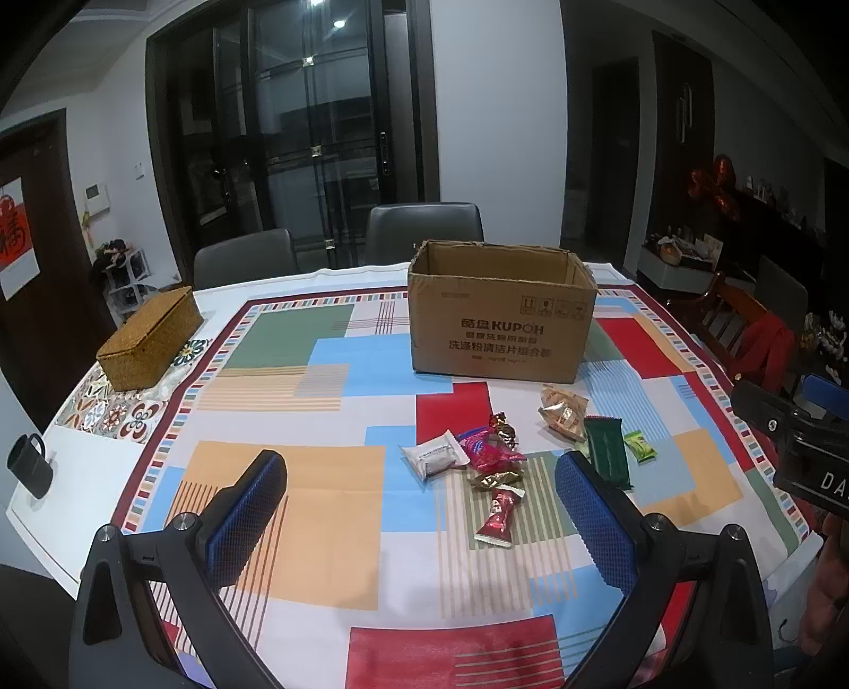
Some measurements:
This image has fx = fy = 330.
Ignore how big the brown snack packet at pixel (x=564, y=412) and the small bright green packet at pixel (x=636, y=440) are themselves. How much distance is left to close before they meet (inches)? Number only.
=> 2.3
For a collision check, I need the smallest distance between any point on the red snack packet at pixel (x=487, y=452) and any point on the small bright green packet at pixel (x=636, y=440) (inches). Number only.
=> 5.8
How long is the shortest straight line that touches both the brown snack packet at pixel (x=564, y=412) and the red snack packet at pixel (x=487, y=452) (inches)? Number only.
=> 2.1
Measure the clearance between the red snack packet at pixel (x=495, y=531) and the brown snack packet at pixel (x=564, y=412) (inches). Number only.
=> 3.6
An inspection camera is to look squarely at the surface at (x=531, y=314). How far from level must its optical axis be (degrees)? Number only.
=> 0
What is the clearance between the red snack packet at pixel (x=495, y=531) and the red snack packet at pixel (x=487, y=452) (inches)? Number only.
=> 0.6
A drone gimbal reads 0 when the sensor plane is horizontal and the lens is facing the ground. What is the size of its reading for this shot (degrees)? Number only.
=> 55
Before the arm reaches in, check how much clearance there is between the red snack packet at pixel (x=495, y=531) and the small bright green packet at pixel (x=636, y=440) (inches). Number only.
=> 6.2
